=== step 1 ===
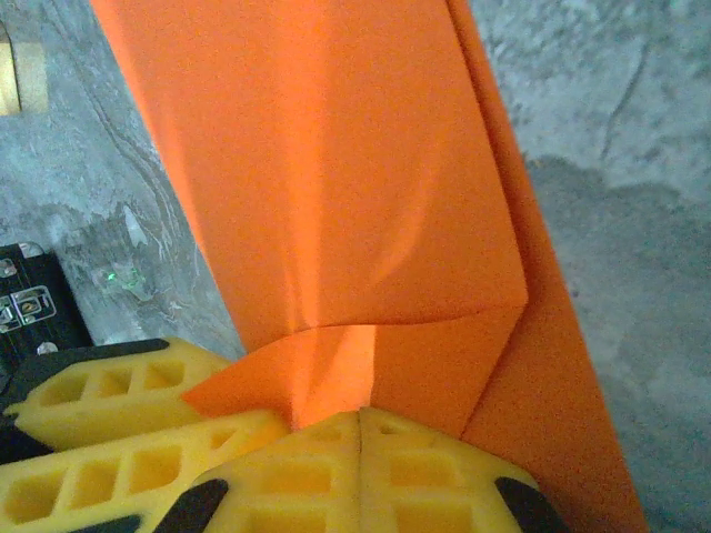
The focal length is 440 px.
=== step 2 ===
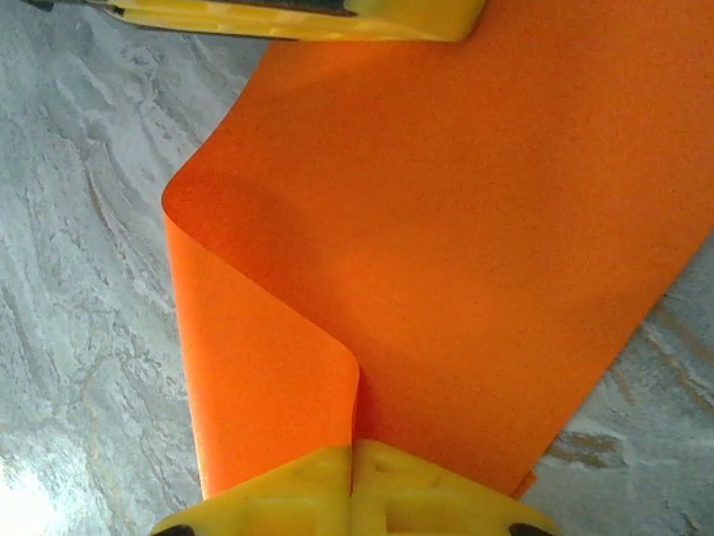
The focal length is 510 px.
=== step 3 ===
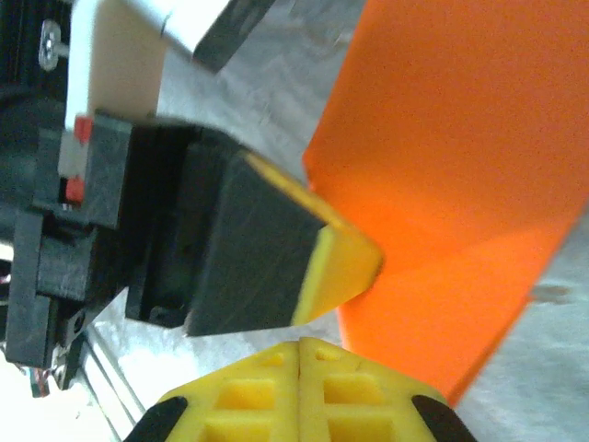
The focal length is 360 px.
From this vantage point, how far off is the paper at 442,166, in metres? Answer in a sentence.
The camera depth at the paper at 442,166 is 0.123 m.

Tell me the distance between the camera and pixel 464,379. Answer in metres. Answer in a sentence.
The camera depth at pixel 464,379 is 0.118 m.

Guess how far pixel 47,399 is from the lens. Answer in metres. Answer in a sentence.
Seen from the camera, pixel 47,399 lies at a depth of 0.373 m.

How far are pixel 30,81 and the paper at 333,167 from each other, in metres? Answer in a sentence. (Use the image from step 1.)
The distance of pixel 30,81 from the paper at 333,167 is about 0.242 m.

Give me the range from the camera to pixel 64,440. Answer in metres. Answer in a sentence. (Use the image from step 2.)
The estimated depth of pixel 64,440 from the camera is 0.155 m.

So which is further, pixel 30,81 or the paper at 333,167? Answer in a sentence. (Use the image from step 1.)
Of the two, pixel 30,81 and the paper at 333,167, the farther is pixel 30,81.

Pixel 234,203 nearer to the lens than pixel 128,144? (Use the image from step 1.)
Yes.

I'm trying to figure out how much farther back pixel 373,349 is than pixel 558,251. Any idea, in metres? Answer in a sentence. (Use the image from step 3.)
The depth of pixel 373,349 minus the depth of pixel 558,251 comes out to 0.036 m.

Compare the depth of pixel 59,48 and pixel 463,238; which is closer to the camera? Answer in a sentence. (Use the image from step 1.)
Of pixel 463,238 and pixel 59,48, the one nearer the lens is pixel 463,238.

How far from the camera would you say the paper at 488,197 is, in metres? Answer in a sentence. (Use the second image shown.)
The distance from the camera to the paper at 488,197 comes out to 0.093 m.

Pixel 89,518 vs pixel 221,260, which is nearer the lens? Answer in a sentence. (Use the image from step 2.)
Of the two, pixel 89,518 and pixel 221,260, the one nearest the camera is pixel 221,260.

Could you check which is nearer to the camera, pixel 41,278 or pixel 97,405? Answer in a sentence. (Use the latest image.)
Comparing how far pixel 41,278 and pixel 97,405 are from the camera, the nearer is pixel 41,278.

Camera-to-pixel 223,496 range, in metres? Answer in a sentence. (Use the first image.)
The estimated depth of pixel 223,496 from the camera is 0.060 m.

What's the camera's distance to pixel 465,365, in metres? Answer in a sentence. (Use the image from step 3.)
The distance from the camera to pixel 465,365 comes out to 0.118 m.

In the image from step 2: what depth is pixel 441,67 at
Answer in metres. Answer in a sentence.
The distance from the camera to pixel 441,67 comes out to 0.098 m.

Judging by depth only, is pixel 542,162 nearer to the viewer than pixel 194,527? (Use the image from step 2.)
No.

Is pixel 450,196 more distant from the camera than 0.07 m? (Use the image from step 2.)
Yes.

